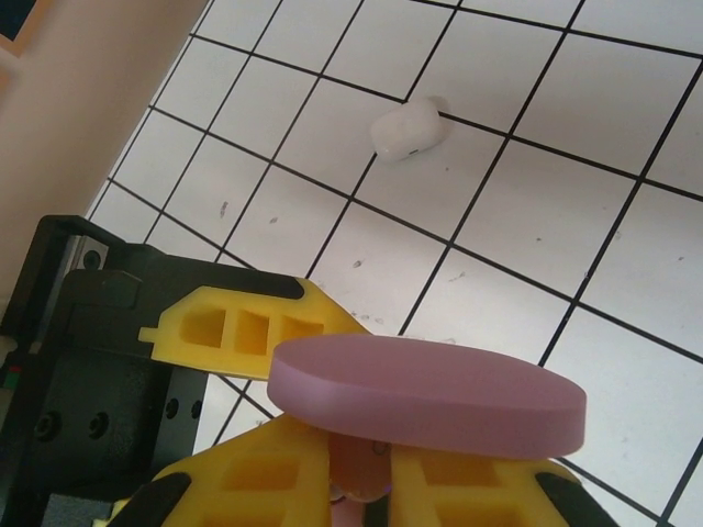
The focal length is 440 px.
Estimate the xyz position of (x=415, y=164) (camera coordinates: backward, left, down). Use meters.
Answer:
(-0.375, -0.056, -0.090)

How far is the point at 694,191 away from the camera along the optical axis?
294 mm

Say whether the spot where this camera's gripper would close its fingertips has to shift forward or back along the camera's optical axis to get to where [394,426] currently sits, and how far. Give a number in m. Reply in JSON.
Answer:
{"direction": "back", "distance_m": 0.029}

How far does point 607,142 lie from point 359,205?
0.653ft

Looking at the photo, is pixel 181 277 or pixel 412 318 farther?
pixel 412 318

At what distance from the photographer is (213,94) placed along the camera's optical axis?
0.48 meters

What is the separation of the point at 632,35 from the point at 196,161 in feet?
1.36

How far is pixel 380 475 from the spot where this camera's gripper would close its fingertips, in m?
0.01

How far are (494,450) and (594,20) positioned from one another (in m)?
0.40

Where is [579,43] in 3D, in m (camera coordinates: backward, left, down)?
(-0.345, -0.183, -0.181)

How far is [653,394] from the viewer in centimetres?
27.7

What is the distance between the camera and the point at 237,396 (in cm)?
38.8

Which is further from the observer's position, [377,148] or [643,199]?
[377,148]

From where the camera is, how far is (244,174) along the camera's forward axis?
0.44m

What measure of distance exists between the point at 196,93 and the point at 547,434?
0.53m

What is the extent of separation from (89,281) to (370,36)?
1.313 feet

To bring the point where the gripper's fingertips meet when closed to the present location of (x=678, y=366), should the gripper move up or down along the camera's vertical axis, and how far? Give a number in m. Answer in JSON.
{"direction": "down", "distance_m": 0.029}

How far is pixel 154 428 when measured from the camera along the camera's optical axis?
13.3 centimetres

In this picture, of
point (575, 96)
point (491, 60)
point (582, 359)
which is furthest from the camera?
point (491, 60)

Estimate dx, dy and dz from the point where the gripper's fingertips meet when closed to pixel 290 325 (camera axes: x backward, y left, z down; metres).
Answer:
(-0.016, 0.017, -0.020)

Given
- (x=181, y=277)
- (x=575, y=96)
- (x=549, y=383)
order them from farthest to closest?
1. (x=575, y=96)
2. (x=181, y=277)
3. (x=549, y=383)

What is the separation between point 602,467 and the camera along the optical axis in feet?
0.91

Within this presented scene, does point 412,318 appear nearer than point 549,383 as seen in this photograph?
No

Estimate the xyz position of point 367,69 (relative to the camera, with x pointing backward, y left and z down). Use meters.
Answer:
(-0.415, -0.016, -0.191)

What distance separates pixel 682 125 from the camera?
30.5cm

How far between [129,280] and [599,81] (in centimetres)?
36.7

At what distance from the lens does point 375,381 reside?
69 millimetres
